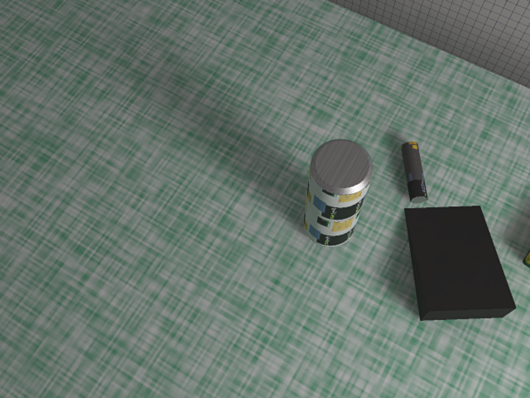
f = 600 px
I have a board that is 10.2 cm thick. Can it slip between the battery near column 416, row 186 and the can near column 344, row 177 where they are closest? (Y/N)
N.
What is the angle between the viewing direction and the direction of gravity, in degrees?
25 deg.
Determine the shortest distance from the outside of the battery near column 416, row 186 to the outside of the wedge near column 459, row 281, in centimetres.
0.5 cm.
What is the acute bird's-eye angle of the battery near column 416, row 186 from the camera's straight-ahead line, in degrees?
2 deg.
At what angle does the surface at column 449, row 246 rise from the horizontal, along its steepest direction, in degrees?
17 deg.
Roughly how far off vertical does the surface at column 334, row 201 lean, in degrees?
0 deg.
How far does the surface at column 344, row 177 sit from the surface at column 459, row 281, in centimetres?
16.8 cm.
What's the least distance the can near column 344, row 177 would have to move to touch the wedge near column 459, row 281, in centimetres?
5.4 cm.
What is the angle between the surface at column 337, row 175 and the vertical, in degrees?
90 deg.
